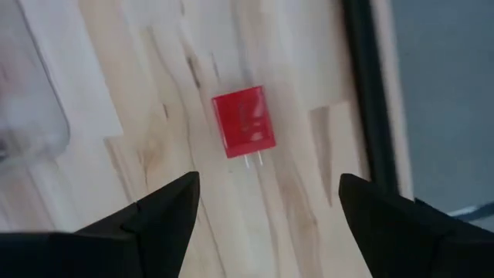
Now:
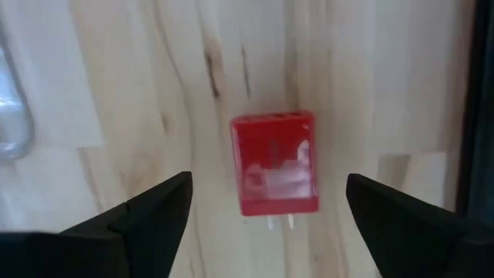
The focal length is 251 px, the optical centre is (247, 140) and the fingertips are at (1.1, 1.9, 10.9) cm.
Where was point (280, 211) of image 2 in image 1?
[252, 150]
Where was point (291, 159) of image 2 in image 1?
[253, 115]
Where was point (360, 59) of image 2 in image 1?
[283, 49]
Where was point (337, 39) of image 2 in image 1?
[268, 38]
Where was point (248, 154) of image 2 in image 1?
[225, 116]
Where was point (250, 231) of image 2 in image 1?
[234, 177]
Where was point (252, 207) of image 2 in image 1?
[233, 150]
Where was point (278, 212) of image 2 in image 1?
[250, 151]
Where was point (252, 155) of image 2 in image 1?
[227, 117]
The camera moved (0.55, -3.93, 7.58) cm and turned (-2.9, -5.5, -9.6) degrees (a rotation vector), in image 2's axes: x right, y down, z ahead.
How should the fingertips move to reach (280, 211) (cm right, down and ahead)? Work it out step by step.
Match in image 1: (252, 150)
Lens distortion: small
Corrected for the turn = (252, 150) rotated by (2.9, 5.5, 9.6) degrees = (275, 140)
Parallax in y = 140 - 211 = -71 px
Pixels from centre = 140 - 140 = 0 px
Depth = (focal length * move down - pixels from centre * move ahead) / parallax = (251 * (-3.93) - 0 * 7.58) / (-71) = (-986.43 - 0) / (-71) = -986.43 / (-71) = 13.9 cm
Right of the camera = (x - centre x) * depth / focal length = (280 - 247) * 13.9 / 251 = 1.8 cm
Down from the camera = (y - centre y) * depth / focal length = (211 - 140) * 13.9 / 251 = 3.9 cm
From the fingertips = (right, down, depth) - fingertips = (1.8, 3.9, 13.9) - (1.1, 1.9, 10.9) = (0.7, 2.0, 3.0) cm
Is that point where the fingertips would close? no
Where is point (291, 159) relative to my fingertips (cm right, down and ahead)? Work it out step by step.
Match in image 1: (253, 115)
Lens distortion: small
Corrected for the turn = (253, 115) rotated by (2.9, 5.5, 9.6) degrees = (282, 105)
Parallax in y = 105 - 159 = -54 px
Pixels from centre = 105 - 140 = -35 px
Depth = (focal length * move down - pixels from centre * move ahead) / parallax = (251 * (-3.93) - (-35) * 7.58) / (-54) = (-986.43 - (-265.3)) / (-54) = -721.13 / (-54) = 13.4 cm
Right of the camera = (x - centre x) * depth / focal length = (291 - 247) * 13.4 / 251 = 2.3 cm
Down from the camera = (y - centre y) * depth / focal length = (159 - 140) * 13.4 / 251 = 1.0 cm
From the fingertips = (right, down, depth) - fingertips = (2.3, 1.0, 13.4) - (1.1, 1.9, 10.9) = (1.2, -0.9, 2.5) cm
Is that point where the fingertips would close? no
